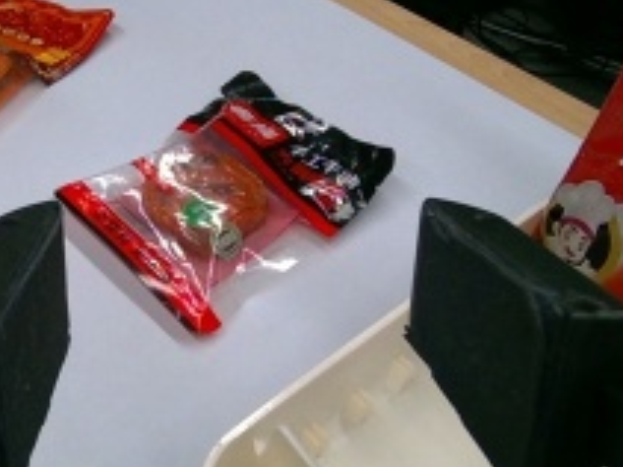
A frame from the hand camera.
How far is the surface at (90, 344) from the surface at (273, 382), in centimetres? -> Roughly 8.0 centimetres.
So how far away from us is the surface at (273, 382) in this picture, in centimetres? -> Roughly 27.5 centimetres.
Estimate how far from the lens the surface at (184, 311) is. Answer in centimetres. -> Roughly 27.9 centimetres.
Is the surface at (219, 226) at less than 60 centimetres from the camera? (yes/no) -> Yes.
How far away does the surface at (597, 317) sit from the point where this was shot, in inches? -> Roughly 3.0 inches.
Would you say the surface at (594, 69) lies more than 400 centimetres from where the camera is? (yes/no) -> No.
